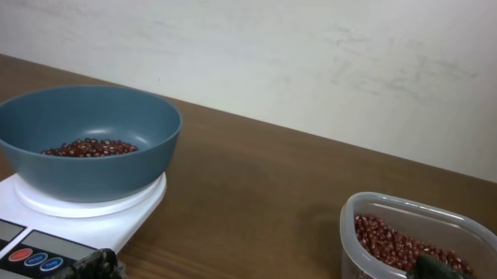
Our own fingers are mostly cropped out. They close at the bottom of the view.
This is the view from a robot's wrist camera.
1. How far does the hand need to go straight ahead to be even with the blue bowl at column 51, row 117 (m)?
0.25
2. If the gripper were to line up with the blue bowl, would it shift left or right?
left
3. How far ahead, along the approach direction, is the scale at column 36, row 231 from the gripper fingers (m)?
0.14
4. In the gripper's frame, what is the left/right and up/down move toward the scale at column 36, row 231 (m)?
left 0.21 and down 0.10
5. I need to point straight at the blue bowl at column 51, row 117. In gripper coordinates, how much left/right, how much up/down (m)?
left 0.25 and down 0.03
